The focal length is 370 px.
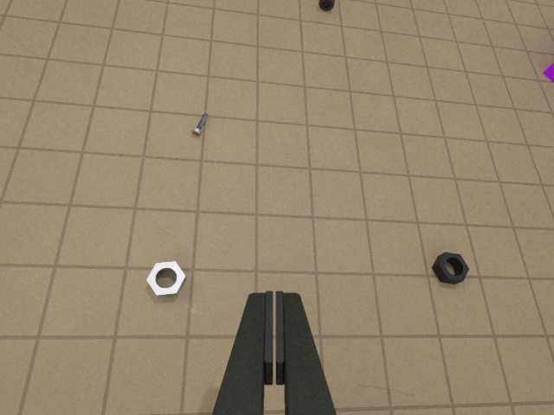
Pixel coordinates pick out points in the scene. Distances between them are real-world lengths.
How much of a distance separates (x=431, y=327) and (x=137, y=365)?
6.05 inches

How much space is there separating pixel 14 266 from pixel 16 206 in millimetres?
33

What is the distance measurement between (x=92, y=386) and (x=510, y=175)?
11.12 inches

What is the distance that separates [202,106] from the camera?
0.24 metres

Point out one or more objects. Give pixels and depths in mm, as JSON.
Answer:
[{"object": "nut", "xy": [159, 271], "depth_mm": 185}, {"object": "bolt", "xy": [199, 126], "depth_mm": 227}]

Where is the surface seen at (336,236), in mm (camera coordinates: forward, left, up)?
(216, -35, -17)

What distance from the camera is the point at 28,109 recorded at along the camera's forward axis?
0.22 meters

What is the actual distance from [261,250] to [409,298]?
0.09 metres

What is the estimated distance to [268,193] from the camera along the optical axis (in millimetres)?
220

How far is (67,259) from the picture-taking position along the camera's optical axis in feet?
0.61

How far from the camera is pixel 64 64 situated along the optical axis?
235mm

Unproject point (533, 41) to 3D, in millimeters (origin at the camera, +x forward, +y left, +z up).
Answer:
(327, -229, 148)

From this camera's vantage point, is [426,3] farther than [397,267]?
Yes

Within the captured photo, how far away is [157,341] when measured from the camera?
0.18m

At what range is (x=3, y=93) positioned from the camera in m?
0.22

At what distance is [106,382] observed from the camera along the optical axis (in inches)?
6.56

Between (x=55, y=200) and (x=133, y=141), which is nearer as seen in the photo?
(x=55, y=200)

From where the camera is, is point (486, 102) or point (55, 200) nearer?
point (55, 200)
